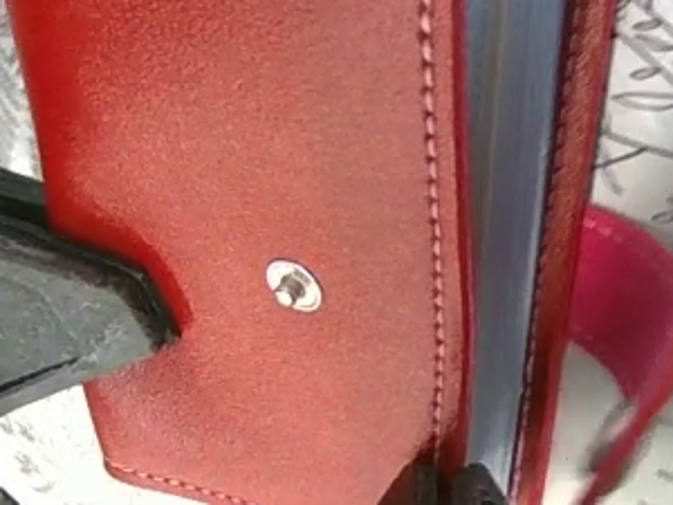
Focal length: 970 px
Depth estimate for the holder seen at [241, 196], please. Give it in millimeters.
Looking through the camera, the holder seen at [241, 196] is about 130 mm away.
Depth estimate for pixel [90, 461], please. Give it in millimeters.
Looking through the camera, pixel [90, 461] is about 297 mm away.
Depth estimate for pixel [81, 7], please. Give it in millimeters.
Looking through the camera, pixel [81, 7] is about 126 mm away.
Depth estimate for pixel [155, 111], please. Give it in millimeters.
Looking through the camera, pixel [155, 111] is about 130 mm away.
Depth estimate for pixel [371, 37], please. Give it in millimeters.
Looking through the camera, pixel [371, 37] is about 107 mm away.
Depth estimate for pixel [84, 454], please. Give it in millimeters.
Looking through the camera, pixel [84, 454] is about 299 mm away.
